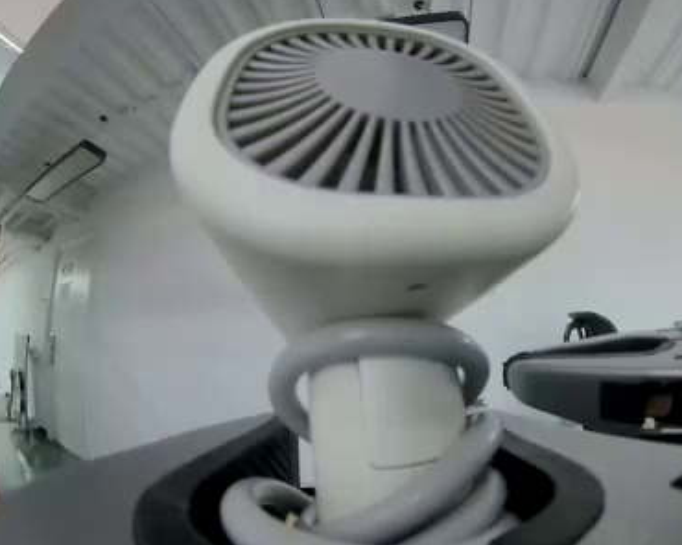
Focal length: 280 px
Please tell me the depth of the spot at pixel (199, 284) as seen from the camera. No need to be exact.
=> 179 cm, roughly.
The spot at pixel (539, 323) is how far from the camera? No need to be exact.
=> I'd say 111 cm.
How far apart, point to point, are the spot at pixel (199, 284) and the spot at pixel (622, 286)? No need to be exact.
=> roughly 253 cm
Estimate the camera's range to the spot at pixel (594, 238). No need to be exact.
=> The spot at pixel (594, 238) sits about 114 cm away.
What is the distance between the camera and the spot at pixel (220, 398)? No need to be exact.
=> Estimated at 152 cm.
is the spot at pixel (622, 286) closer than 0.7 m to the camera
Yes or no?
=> No.
